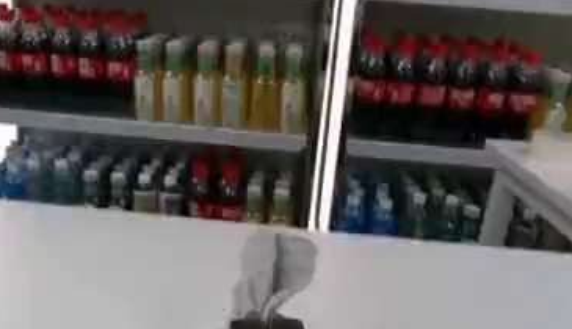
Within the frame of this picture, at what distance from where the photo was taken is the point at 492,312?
432 mm

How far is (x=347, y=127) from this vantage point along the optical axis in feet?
3.99

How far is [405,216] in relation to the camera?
1326 millimetres

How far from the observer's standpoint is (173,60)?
127.4 cm

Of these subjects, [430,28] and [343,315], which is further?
[430,28]

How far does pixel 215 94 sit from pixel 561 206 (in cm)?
79.6

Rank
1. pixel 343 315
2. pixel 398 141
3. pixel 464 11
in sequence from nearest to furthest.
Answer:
pixel 343 315 → pixel 398 141 → pixel 464 11

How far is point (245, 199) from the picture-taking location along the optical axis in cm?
135.0

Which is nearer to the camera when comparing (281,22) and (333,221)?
(333,221)

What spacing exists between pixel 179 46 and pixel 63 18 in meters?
0.31

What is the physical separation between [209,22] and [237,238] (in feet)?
3.87

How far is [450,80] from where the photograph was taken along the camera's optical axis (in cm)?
127.4

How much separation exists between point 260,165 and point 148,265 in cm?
106.1

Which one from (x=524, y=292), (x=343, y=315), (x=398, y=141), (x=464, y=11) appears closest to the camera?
(x=343, y=315)

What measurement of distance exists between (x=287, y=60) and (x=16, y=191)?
79.0 cm

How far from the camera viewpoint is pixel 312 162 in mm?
1222

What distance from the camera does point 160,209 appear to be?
4.398 feet

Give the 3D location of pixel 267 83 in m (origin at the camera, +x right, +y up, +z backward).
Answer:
(-0.048, 0.191, -1.277)

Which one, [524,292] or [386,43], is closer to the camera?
[524,292]

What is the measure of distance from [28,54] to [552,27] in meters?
1.41

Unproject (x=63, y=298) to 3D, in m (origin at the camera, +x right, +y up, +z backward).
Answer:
(-0.172, -0.103, -0.381)

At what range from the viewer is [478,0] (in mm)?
1222

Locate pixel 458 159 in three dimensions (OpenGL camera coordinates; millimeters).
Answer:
(407, 10, -1265)
